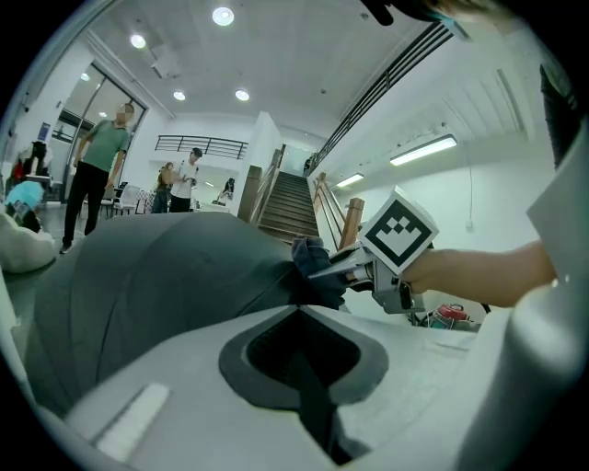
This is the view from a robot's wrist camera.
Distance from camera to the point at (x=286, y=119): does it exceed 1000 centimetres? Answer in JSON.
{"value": false}
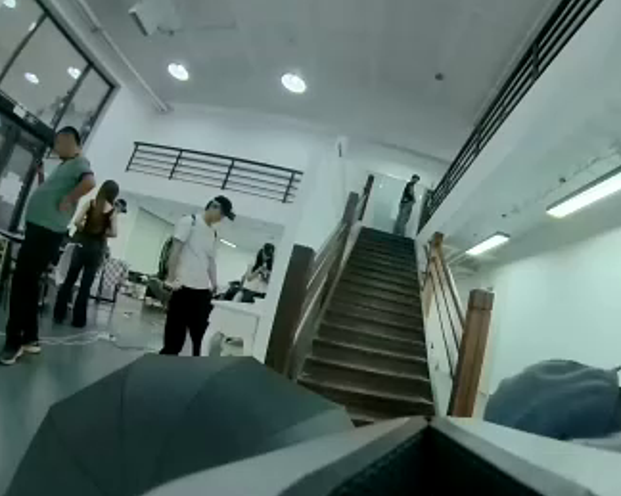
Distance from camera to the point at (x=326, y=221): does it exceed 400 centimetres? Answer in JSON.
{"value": false}
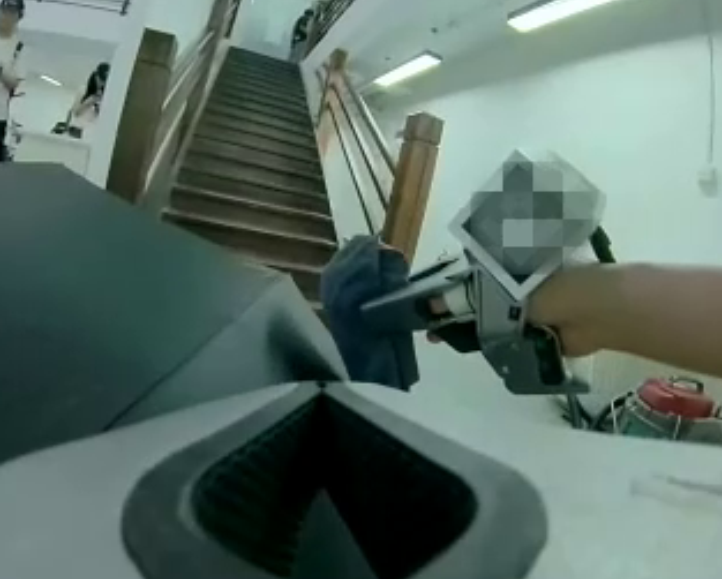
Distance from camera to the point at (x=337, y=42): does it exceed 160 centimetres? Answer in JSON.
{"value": true}
